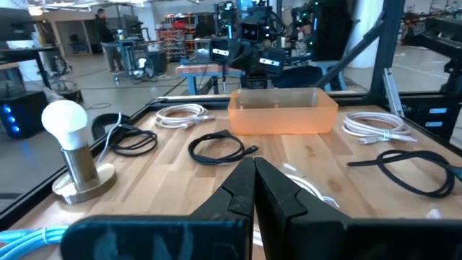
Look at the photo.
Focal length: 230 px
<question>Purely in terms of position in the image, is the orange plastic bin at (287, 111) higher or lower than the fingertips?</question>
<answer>Higher.</answer>
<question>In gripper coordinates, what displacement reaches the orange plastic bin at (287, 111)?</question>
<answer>11.0 cm right / 7.8 cm down / 40.5 cm forward.</answer>
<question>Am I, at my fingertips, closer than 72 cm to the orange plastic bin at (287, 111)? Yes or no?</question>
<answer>Yes.</answer>
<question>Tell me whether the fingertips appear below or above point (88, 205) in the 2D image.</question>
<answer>Above.</answer>
